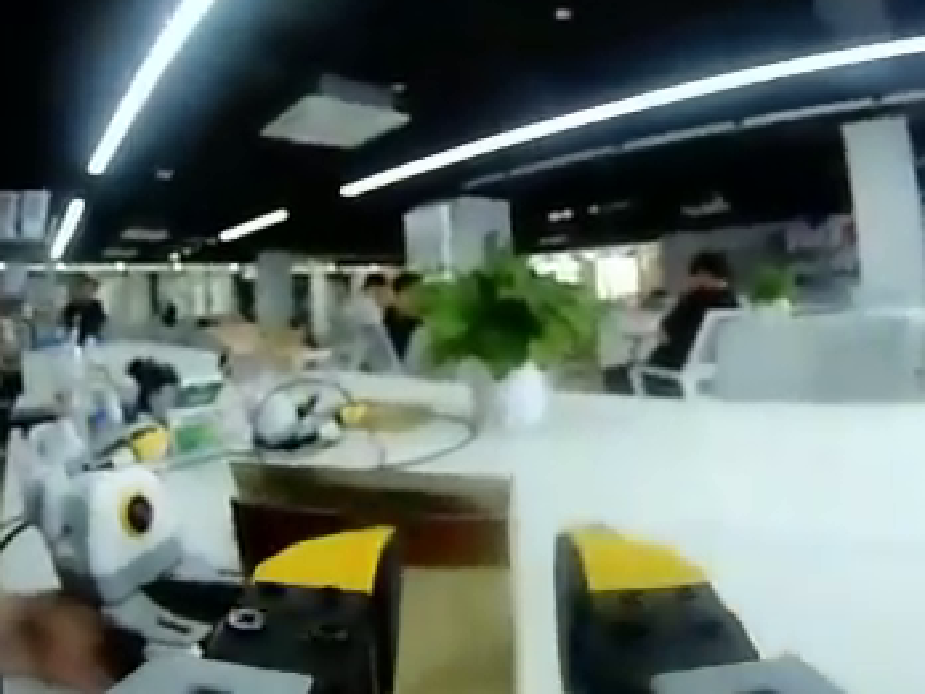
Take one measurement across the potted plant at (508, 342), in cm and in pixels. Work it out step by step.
Actual size ≈ 28.9 cm
Endpoints: (444, 363), (596, 314)
Size in pixels = √((596 - 444)² + (363 - 314)²) = 160 px
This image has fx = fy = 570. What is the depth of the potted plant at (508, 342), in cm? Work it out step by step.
Depth = focal length × actual size / size in pixels = 570 × 28.9 / 160 = 103.0 cm
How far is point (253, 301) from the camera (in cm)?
528.6
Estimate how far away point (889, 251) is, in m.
4.063
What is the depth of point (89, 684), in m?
0.212
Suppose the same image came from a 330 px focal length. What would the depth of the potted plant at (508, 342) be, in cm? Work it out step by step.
Depth = focal length × actual size / size in pixels = 330 × 28.9 / 160 = 59.6 cm
